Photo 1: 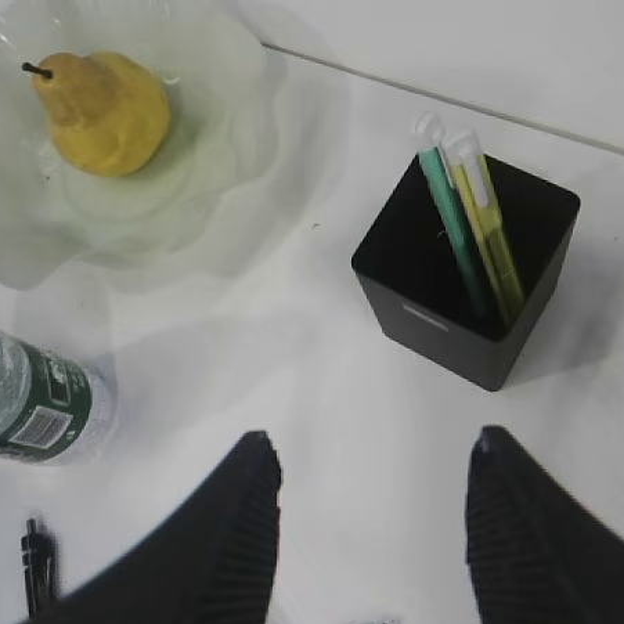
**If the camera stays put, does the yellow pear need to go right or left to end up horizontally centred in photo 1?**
Right.

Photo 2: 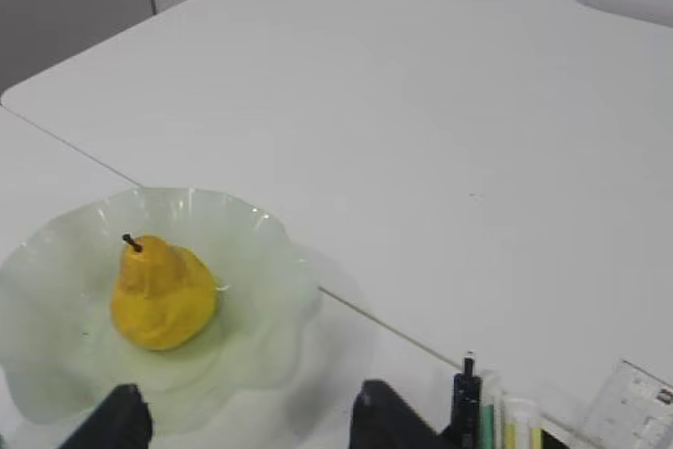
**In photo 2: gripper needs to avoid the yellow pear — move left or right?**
Right.

